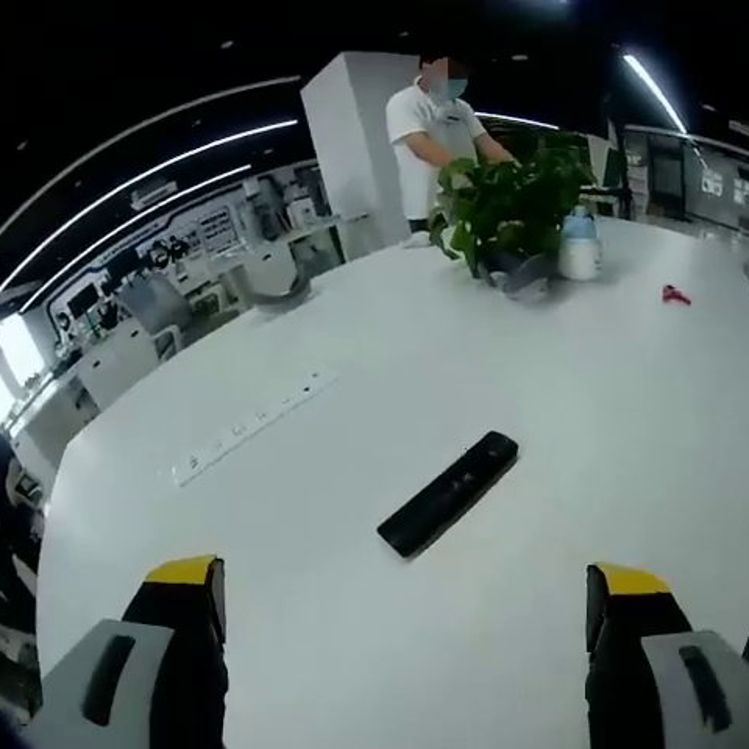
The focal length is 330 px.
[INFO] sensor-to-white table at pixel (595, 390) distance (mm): 348
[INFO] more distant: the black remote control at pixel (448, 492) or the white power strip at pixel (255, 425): white power strip
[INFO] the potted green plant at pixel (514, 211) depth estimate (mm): 539
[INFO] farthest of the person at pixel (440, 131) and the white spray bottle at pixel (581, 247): person
